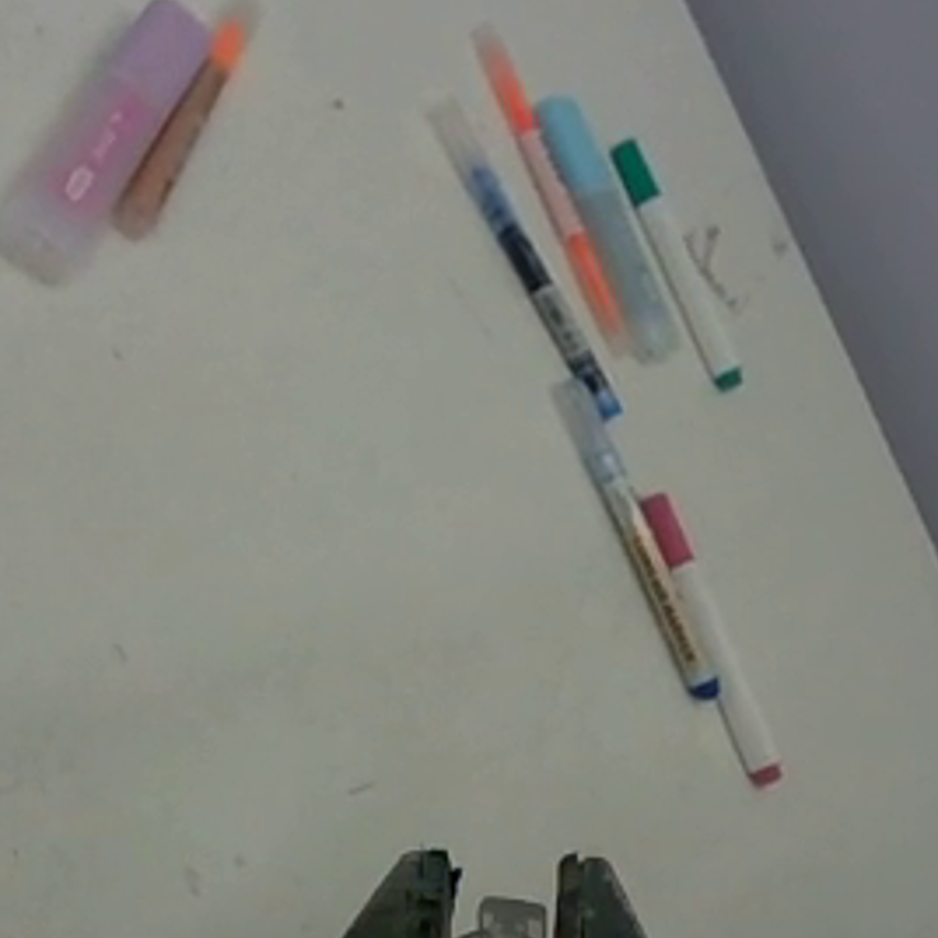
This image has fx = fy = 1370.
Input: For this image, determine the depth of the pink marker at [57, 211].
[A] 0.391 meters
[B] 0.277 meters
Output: [A]
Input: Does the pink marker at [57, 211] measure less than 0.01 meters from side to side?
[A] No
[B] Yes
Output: [A]
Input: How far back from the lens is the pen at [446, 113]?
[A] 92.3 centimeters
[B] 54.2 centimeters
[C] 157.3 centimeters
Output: [B]
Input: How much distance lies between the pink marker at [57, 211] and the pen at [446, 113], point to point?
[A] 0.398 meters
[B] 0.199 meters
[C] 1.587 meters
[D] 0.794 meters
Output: [B]
